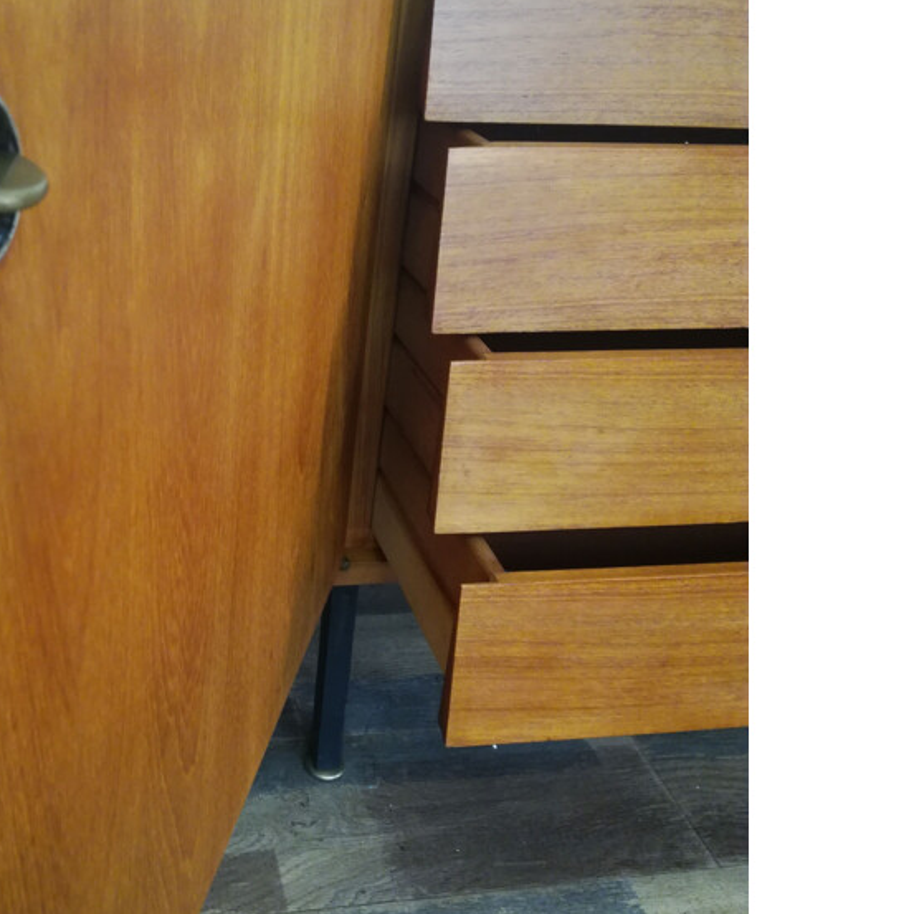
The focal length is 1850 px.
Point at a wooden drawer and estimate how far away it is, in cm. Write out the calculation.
Pixel: (569, 620)
Edges: (377, 537), (744, 670)
Apparent span = sqrt((744 - 377)^2 + (670 - 537)^2) = 390 px
Actual span: about 23.1 cm
Depth = focal length * actual span / apparent span = 1850 * 23.1 / 390 = 109.6 cm
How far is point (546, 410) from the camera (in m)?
1.049
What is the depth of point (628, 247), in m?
1.045
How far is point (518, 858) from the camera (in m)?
1.287
